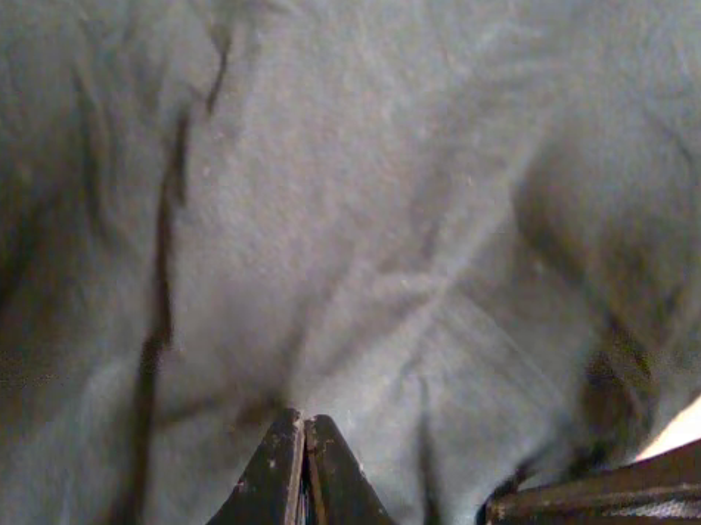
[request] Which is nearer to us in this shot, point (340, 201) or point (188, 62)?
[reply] Point (188, 62)
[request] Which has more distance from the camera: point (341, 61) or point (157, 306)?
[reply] Point (341, 61)
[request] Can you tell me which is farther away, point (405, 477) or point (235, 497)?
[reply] Point (405, 477)
